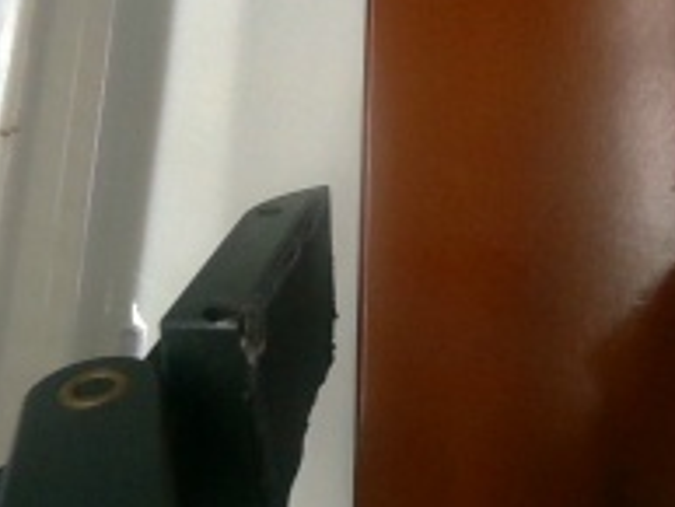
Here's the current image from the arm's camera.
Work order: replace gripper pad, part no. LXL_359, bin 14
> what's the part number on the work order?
LXL_359
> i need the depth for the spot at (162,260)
Approx. 15.0 centimeters.
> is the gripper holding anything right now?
No, nothing is visibly held in the gripper.
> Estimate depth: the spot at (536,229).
Approx. 8.4 centimeters.
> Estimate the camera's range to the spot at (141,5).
Approx. 15.5 centimeters.
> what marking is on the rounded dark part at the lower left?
It has a brassy ring around a hole.
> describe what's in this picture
A dark gripper with a worn, ragged edge is in front of a pale surface, next to a glossy reddish-brown surface on the right.
